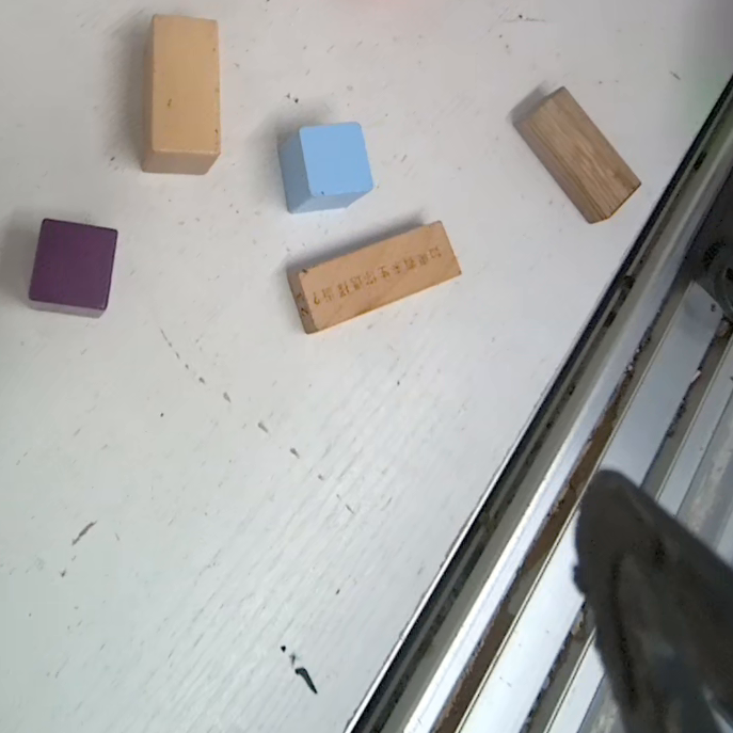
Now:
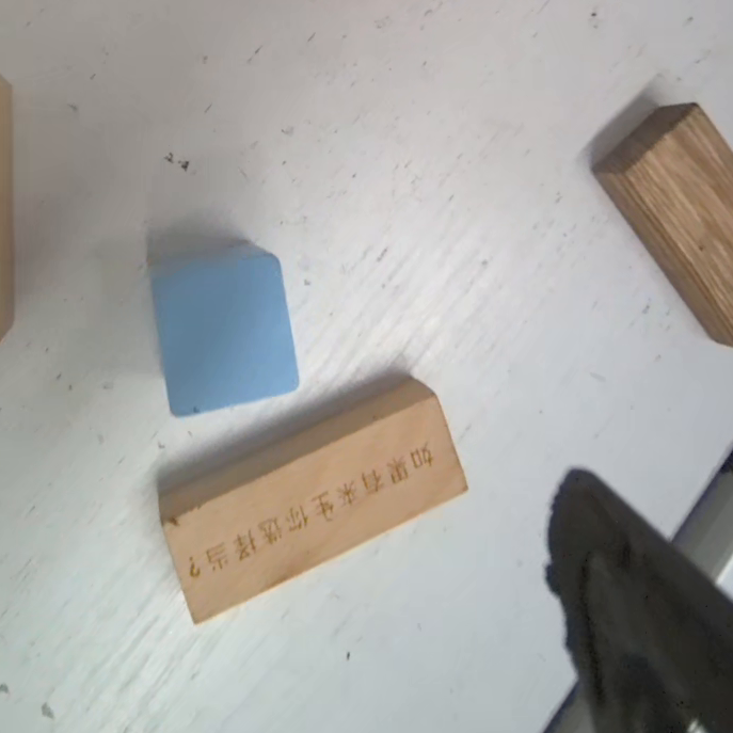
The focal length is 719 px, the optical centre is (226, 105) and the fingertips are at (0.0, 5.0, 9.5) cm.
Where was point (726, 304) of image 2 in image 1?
[589, 188]
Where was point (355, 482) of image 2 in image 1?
[400, 262]
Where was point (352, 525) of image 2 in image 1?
[400, 286]
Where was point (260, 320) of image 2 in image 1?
[353, 154]
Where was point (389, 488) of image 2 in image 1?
[419, 267]
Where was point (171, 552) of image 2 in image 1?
[298, 302]
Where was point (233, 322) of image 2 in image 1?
[340, 153]
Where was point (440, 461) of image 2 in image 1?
[445, 256]
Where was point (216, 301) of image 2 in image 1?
[329, 144]
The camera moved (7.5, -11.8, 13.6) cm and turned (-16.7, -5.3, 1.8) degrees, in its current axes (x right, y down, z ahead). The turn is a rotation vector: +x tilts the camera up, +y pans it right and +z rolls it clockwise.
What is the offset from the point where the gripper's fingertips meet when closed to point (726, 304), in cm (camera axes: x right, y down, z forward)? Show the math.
Match in image 1: (589, 188)
Lens distortion: small
With the camera's turn undone = (589, 188) rotated by (16.7, 5.3, -1.8) degrees = (681, -38)
Disparity in y = -38 - 304 = -342 px
Pixels from centre = -38 - 105 = -143 px
Depth = (focal length · move down - pixels from centre · move ahead) / disparity = (719 · (-11.8) - (-143) · 13.6) / (-342) = (-8484.2 - (-1944.8)) / (-342) = -6539.4 / (-342) = 19.1 cm
Right of the camera ≈ 13.3 cm
Down from the camera ≈ 5.0 cm
Offset = (right, down, depth) - fingertips = (13.3, 5.0, 19.1) - (0.0, 5.0, 9.5) = (13.3, 0.0, 9.6) cm
Would closing now pinch that exact spot? no
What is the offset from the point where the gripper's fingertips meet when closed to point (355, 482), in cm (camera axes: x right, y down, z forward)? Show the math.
Match in image 1: (400, 262)
Lens distortion: small
With the camera's turn undone = (400, 262) rotated by (16.7, 5.3, -1.8) degrees = (470, 44)
Disparity in y = 44 - 482 = -438 px
Pixels from centre = 44 - 105 = -61 px
Depth = (focal length · move down - pixels from centre · move ahead) / disparity = (719 · (-11.8) - (-61) · 13.6) / (-438) = (-8484.2 - (-829.6)) / (-438) = -7654.6 / (-438) = 17.5 cm
Right of the camera ≈ 3.2 cm
Down from the camera ≈ 8.6 cm
Offset = (right, down, depth) - fingertips = (3.2, 8.6, 17.5) - (0.0, 5.0, 9.5) = (3.2, 3.6, 8.0) cm
Would closing now pinch that exact spot? no
